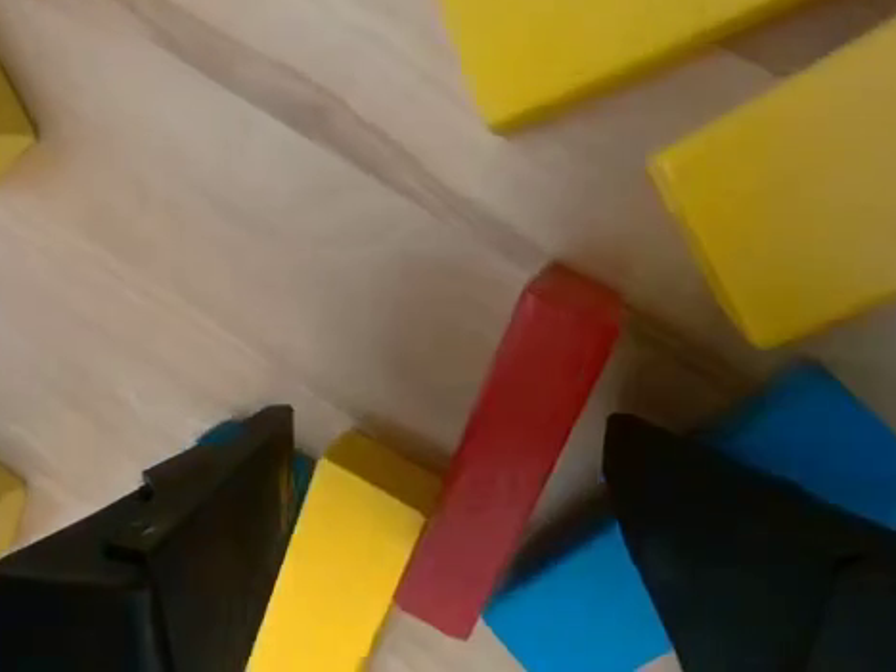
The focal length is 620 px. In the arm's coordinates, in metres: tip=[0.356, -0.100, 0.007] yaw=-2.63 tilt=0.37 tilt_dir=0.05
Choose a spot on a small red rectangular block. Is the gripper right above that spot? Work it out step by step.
Small red rectangular block: pixel (515, 443)
Going straight down, the gripper lands at: (462, 441)
Gap right in the image ≈ 0.011 m
Gap up in the image ≈ 0.004 m
Image right, in the arm's axes = (cos(yaw), sin(yaw)) = (cos(-2.63), sin(-2.63)) = (-0.872, -0.490)
Image up, in the arm's axes = (-sin(yaw), cos(yaw)) = (0.490, -0.872)
Move = gap right × image right + gap up × image up = 0.011 × (-0.872, -0.490) + 0.004 × (0.490, -0.872) = (-0.008, -0.009) m
Goal = tip + move = (0.356, -0.100) + (-0.008, -0.009) = (0.348, -0.109) m
Distance to move = √((-0.008)² + (-0.009)²) = 0.012 m
Lined up (within 0.02 m)? 0.012 < 0.02, so yes
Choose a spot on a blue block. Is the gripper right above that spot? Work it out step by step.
Blue block: pixel (784, 460)
Going straight down, the gripper lands at: (462, 441)
Gap right in the image ≈ 0.050 m
Gap up in the image ≈ 0.002 m
Image right, in the arm's axes = (cos(yaw), sin(yaw)) = (cos(-2.63), sin(-2.63)) = (-0.872, -0.490)
Image up, in the arm's axes = (-sin(yaw), cos(yaw)) = (0.490, -0.872)
Move = gap right × image right + gap up × image up = 0.050 × (-0.872, -0.490) + 0.002 × (0.490, -0.872) = (-0.043, -0.026) m
Goal = tip + move = (0.356, -0.100) + (-0.043, -0.026) = (0.313, -0.126) m
Distance to move = √((-0.043)² + (-0.026)²) = 0.050 m
Lined up (within 0.02 m)? 0.050 ≥ 0.02, so no
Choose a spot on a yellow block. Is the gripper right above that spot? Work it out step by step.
Yellow block: pixel (334, 556)
Going straight down, the gripper lands at: (462, 441)
Gap right in the image ≈ -0.026 m
Gap up in the image ≈ -0.028 m
Image right, in the arm's axes = (cos(yaw), sin(yaw)) = (cos(-2.63), sin(-2.63)) = (-0.872, -0.490)
Image up, in the arm's axes = (-sin(yaw), cos(yaw)) = (0.490, -0.872)
Move = gap right × image right + gap up × image up = -0.026 × (-0.872, -0.490) + (-0.028) × (0.490, -0.872) = (0.009, 0.037) m
Goal = tip + move = (0.356, -0.100) + (0.009, 0.037) = (0.365, -0.063) m
Distance to move = √(0.009² + 0.037²) = 0.038 m
Lined up (within 0.02 m)? 0.038 ≥ 0.02, so no
